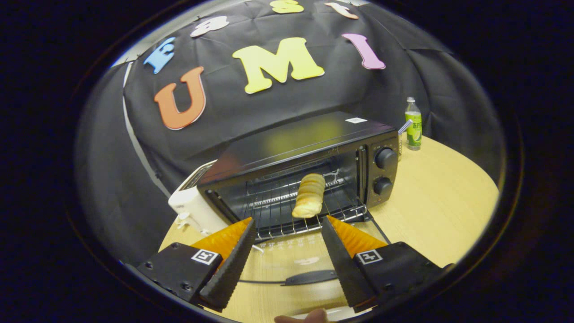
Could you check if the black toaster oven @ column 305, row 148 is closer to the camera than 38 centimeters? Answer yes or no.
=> yes
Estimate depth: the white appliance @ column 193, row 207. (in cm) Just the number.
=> 22.9
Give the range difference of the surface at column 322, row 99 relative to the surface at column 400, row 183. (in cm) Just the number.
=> 25.8
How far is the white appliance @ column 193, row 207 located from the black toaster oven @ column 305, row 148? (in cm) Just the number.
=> 25.5
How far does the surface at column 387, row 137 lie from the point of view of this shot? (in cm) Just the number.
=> 18.0
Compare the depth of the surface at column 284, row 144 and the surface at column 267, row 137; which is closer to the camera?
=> surface at column 284, row 144
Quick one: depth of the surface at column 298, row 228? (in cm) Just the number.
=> 24.5
